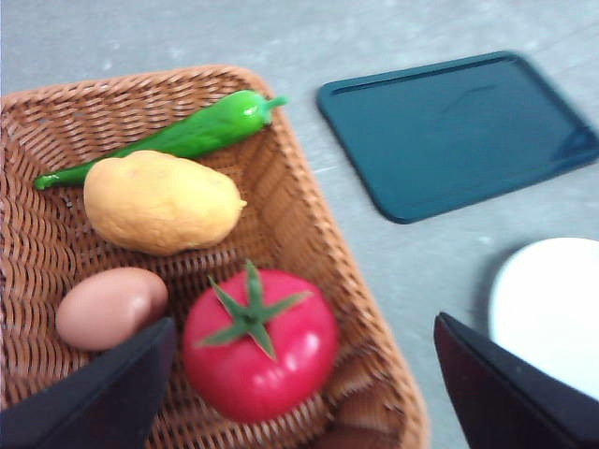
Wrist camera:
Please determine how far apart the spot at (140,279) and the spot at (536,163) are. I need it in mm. Approximately 363 mm
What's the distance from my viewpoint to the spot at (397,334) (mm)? Approximately 301 mm
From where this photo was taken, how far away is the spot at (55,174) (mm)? Approximately 287 mm
